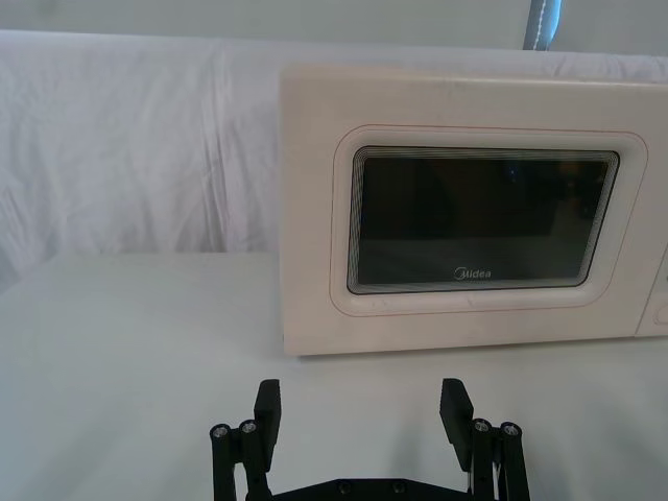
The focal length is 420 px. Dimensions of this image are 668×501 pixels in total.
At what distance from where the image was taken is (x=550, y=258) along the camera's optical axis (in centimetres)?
37.9

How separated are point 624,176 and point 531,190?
83 millimetres

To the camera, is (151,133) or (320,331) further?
(151,133)

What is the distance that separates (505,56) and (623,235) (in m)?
0.405

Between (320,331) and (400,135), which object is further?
(320,331)

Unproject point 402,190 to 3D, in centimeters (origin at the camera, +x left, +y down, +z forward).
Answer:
(-5.2, -4.8, 32.7)

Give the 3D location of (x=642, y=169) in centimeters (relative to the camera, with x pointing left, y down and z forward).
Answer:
(-25.9, -6.9, 34.7)

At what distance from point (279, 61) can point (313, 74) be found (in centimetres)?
38.3

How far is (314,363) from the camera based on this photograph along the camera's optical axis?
38.6cm

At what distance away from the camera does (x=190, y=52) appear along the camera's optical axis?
0.597 meters

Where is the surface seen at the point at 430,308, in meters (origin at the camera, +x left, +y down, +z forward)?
(-0.083, 0.051, 0.369)

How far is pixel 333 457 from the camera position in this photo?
29.0 centimetres

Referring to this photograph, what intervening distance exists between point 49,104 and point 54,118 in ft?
0.063

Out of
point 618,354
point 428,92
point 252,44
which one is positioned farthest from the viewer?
point 252,44

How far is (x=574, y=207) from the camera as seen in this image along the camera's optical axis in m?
0.361

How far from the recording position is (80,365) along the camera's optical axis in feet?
1.235

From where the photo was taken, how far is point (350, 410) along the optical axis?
33.0cm

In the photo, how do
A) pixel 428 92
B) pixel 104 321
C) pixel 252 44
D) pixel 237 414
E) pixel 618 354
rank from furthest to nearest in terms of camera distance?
pixel 252 44, pixel 104 321, pixel 618 354, pixel 237 414, pixel 428 92

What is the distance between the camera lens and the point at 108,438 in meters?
0.301

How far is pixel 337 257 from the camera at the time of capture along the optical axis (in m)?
0.336

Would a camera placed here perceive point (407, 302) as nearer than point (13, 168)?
Yes

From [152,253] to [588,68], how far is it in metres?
0.775

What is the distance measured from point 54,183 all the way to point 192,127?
0.232 meters
